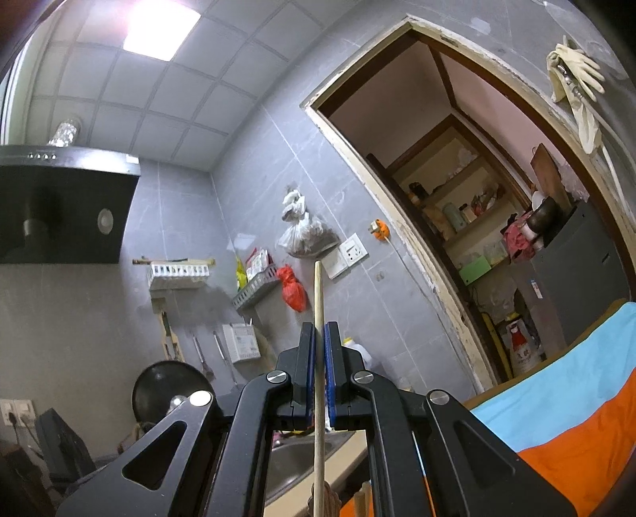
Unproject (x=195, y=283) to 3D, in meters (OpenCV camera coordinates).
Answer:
(-0.497, 0.074, 0.928)

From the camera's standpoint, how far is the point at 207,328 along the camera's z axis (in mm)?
911

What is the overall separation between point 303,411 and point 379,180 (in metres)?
0.843

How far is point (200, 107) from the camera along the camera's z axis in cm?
104.3

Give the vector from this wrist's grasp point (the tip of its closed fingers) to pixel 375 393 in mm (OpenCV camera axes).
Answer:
(19, 6, -58)

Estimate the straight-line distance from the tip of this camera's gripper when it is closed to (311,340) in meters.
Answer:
0.022

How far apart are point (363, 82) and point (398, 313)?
106.3 cm

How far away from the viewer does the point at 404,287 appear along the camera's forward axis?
0.727 metres

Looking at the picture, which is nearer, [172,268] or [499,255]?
[172,268]

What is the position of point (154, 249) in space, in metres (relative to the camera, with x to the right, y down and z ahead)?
(-0.715, -0.073, 0.913)

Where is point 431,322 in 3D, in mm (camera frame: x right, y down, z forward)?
(351, 174, 672)

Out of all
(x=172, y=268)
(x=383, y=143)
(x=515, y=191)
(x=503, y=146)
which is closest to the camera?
(x=172, y=268)

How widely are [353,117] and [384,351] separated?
5.572 feet

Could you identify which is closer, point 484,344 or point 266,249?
point 484,344

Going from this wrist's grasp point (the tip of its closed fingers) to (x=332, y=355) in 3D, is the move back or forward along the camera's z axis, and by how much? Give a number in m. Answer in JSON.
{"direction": "back", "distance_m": 0.036}

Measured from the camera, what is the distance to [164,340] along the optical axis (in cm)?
73.7

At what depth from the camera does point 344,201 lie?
0.859 m

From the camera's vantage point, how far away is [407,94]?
1.551m

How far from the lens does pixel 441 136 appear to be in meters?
1.708

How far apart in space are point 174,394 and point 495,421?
838 mm

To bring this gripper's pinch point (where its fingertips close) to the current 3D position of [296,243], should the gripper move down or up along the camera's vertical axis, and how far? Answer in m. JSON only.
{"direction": "up", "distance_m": 0.114}

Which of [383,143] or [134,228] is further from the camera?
[383,143]

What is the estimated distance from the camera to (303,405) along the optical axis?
70mm

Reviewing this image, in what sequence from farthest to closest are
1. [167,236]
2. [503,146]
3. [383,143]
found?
[383,143] → [503,146] → [167,236]

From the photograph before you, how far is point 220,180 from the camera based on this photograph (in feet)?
4.583

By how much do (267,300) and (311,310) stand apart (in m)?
0.253

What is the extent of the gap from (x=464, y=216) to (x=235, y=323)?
5.943ft
